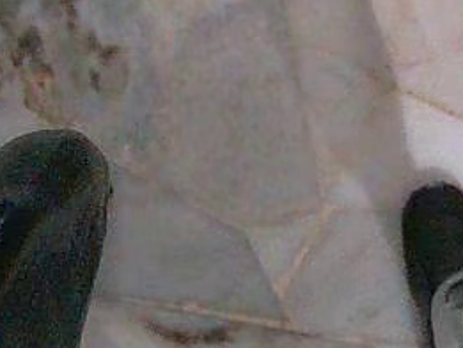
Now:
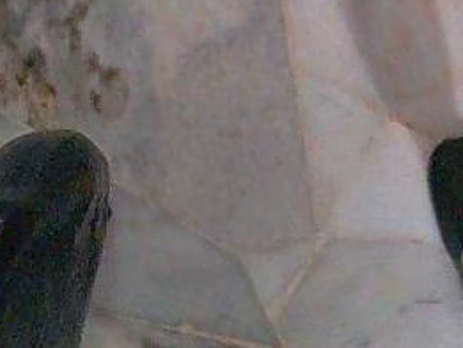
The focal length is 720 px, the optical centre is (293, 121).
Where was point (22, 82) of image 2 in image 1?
[17, 63]
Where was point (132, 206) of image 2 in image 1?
[133, 185]
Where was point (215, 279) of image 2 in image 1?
[220, 256]
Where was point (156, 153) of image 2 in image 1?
[158, 130]
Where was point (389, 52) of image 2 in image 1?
[388, 22]
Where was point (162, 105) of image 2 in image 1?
[163, 82]
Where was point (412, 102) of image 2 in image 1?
[412, 71]
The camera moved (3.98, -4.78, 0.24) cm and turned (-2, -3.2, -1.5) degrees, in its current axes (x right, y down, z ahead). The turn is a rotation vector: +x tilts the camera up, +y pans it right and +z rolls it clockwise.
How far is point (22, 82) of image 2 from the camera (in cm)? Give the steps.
Same point in image 1: (17, 63)
Lens distortion: small
Without the rotation = (17, 63) rotated by (2, 3.2, 1.5) degrees = (63, 32)
Disparity in y = 32 − 82 = -50 px
Pixels from centre = 32 − 121 = -89 px
Depth = (focal length × move down − pixels from centre × move ahead) ÷ disparity = (720 × (-4.78) − (-89) × 0.24) ÷ (-50) = (-3441.6 − (-21.36)) ÷ (-50) = -3420.24 ÷ (-50) = 68.4 cm
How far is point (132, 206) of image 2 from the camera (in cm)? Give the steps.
Same point in image 1: (133, 185)
Lens distortion: small
Without the rotation = (133, 185) rotated by (2, 3.2, 1.5) degrees = (174, 156)
Disparity in y = 156 − 206 = -50 px
Pixels from centre = 156 − 121 = 35 px
Depth = (focal length × move down − pixels from centre × move ahead) ÷ disparity = (720 × (-4.78) − 35 × 0.24) ÷ (-50) = (-3441.6 − 8.4) ÷ (-50) = -3450 ÷ (-50) = 69.0 cm
